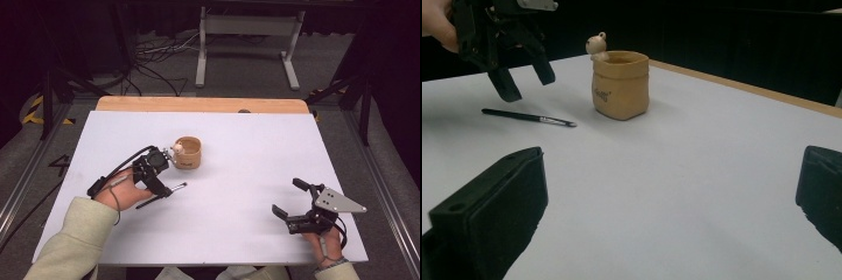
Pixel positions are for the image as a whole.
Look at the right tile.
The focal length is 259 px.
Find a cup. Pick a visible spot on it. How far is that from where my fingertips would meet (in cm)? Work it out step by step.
Where the fingertips would meet: pixel (667, 152), depth ~ 11.2 cm
Cup: pixel (622, 84), depth ~ 32.7 cm
Ahead = object depth - fingertip depth = 32.7 - 11.2 = 21.5 cm
Right of the fingertips ~ -4.1 cm
Down from the fingertips ~ -7.3 cm
Distance = sqrt(ahead**2 + right**2 + down**2) = sqrt(21.5**2 + (-4.1)**2 + (-7.3)**2) = 23.1 cm
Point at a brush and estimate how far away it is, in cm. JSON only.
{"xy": [529, 117], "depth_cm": 34.8}
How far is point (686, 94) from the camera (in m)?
0.442
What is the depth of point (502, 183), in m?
0.064
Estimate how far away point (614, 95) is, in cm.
33.4
